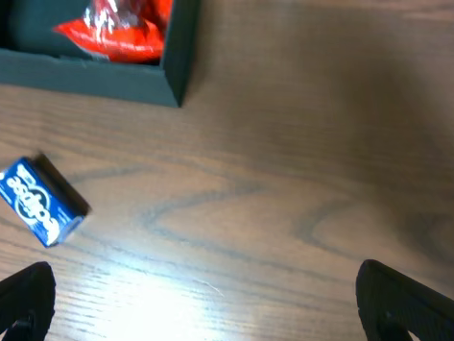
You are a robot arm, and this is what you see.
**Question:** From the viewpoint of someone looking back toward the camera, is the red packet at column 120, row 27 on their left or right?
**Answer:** Right.

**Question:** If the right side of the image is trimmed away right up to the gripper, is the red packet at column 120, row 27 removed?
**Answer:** No.

